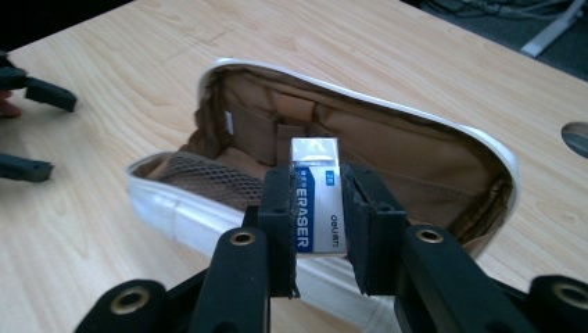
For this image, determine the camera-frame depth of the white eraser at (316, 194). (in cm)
9.4 cm

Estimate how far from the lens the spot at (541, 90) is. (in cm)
32.6 cm

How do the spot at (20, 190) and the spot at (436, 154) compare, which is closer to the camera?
the spot at (436, 154)

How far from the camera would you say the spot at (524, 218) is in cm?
24.3 cm

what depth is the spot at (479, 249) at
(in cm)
17.8 cm

